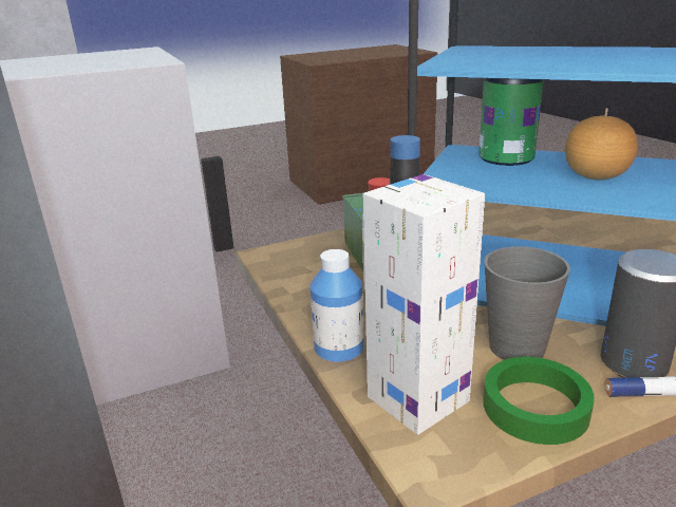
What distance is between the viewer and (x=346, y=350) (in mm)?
641

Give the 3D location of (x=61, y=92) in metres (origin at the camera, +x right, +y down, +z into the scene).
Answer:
(-0.689, -0.402, 1.460)

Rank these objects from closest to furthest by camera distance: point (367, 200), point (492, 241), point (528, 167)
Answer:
point (367, 200)
point (528, 167)
point (492, 241)

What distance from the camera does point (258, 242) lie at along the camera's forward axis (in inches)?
114.29

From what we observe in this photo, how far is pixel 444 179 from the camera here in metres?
0.735

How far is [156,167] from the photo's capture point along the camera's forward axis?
1.626 m

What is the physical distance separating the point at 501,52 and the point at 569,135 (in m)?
0.139

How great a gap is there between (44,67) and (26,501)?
59.55 inches

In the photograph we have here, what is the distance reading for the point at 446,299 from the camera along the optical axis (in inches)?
19.59

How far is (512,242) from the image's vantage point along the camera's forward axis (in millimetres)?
884

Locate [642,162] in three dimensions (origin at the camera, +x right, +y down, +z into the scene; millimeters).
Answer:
(397, -119, 763)

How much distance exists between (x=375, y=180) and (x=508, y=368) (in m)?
0.280

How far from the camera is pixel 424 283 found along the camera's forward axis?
471 millimetres

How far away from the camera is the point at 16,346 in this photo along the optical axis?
16.70 inches

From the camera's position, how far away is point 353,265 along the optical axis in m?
0.852

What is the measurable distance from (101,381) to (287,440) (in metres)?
0.620

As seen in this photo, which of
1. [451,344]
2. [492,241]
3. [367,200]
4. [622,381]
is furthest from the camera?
[492,241]

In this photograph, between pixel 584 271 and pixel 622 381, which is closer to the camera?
pixel 622 381

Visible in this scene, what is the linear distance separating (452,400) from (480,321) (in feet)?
0.562

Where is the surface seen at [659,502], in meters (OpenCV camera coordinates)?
(0.788, 0.609, 1.433)

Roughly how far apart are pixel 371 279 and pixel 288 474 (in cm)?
119.1
